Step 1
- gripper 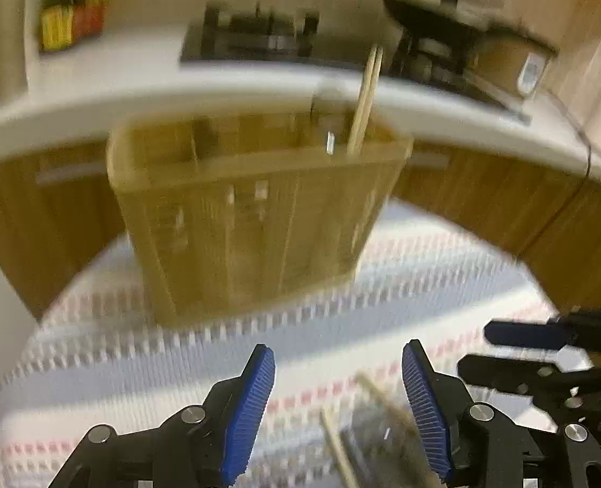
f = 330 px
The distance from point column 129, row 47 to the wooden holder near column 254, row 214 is 0.494 m.
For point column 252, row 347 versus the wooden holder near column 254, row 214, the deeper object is point column 252, row 347.
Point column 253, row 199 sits 0.178 m from the camera.
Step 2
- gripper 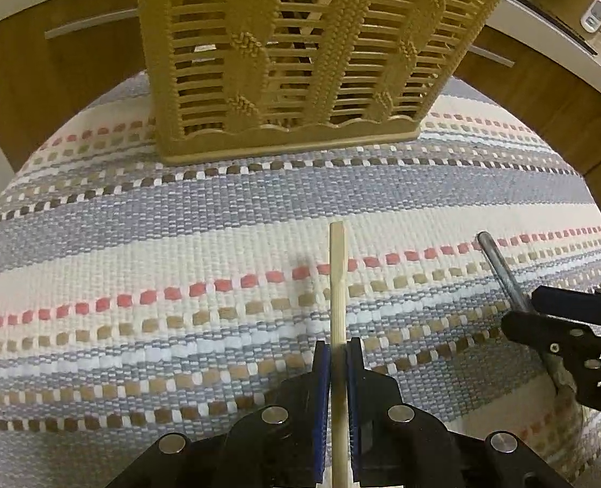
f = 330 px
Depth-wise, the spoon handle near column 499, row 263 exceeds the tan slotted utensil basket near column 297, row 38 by 0.057 m.
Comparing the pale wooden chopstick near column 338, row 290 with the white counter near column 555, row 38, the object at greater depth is the white counter.
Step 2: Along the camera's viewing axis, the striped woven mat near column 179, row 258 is 0.158 m out.
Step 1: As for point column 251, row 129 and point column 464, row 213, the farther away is point column 464, row 213.
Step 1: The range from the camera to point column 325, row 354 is 0.249 m.
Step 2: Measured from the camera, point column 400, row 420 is 0.069 m away.
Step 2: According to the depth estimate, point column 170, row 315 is 0.143 m from the camera.
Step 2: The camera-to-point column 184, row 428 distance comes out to 0.121 m.
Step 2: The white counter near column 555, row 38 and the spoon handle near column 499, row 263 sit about 0.415 m from each other.
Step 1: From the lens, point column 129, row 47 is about 0.440 m away.
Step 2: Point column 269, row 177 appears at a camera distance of 0.187 m.
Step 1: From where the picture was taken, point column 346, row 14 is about 0.781 m away.
